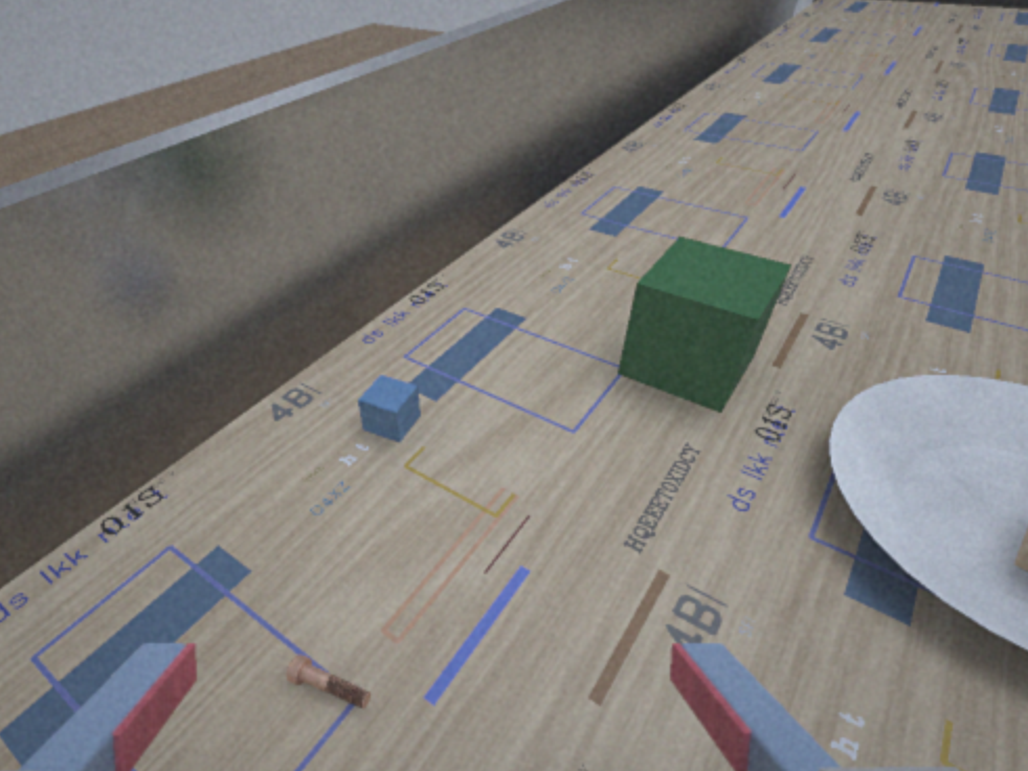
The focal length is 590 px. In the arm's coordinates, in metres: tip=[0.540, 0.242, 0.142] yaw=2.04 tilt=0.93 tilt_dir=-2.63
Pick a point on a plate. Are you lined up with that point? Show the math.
Plate: at (976, 499)
Spot straight below the gripper: (447, 763)
Gap right in the picture ≈ 0.222 m
Gap up in the picture ≈ 0.094 m
Picture right, in the arm's axes = (cos(yaw), sin(yaw)) = (cos(2.04), sin(2.04)) = (-0.452, 0.892)
Picture up, in the arm's axes = (-sin(yaw), cos(yaw)) = (-0.892, -0.452)
Move = gap right * picture right + gap up * picture up = 0.222 * (-0.452, 0.892) + 0.094 * (-0.892, -0.452) = (-0.184, 0.156) m
New position = tip + move = (0.540, 0.242) + (-0.184, 0.156) = (0.356, 0.398) m
Length of the move = sqrt((-0.184)^2 + 0.156^2) = 0.241 m
Lined up (within 0.02 m)? 0.241 >= 0.02, so no
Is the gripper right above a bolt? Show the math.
Bolt: at (325, 681)
Spot straight below the gripper: (447, 763)
Gap right in the picture ≈ -0.041 m
Gap up in the picture ≈ 0.024 m
Picture right, in the arm's axes = (cos(yaw), sin(yaw)) = (cos(2.04), sin(2.04)) = (-0.452, 0.892)
Picture up, in the arm's axes = (-sin(yaw), cos(yaw)) = (-0.892, -0.452)
Move = gap right * picture right + gap up * picture up = -0.041 * (-0.452, 0.892) + 0.024 * (-0.892, -0.452) = (-0.003, -0.047) m
New position = tip + move = (0.540, 0.242) + (-0.003, -0.047) = (0.537, 0.195) m
Length of the move = sqrt((-0.003)^2 + (-0.047)^2) = 0.047 m
Lined up (within 0.02 m)? 0.047 >= 0.02, so no
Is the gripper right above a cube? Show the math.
Cube: at (390, 407)
Spot straight below the gripper: (447, 763)
Gap right in the picture ≈ -0.025 m
Gap up in the picture ≈ 0.144 m
Picture right, in the arm's axes = (cos(yaw), sin(yaw)) = (cos(2.04), sin(2.04)) = (-0.452, 0.892)
Picture up, in the arm's axes = (-sin(yaw), cos(yaw)) = (-0.892, -0.452)
Move = gap right * picture right + gap up * picture up = -0.025 * (-0.452, 0.892) + 0.144 * (-0.892, -0.452) = (-0.117, -0.087) m
New position = tip + move = (0.540, 0.242) + (-0.117, -0.087) = (0.423, 0.155) m
Length of the move = sqrt((-0.117)^2 + (-0.087)^2) = 0.146 m
Lined up (within 0.02 m)? 0.146 >= 0.02, so no
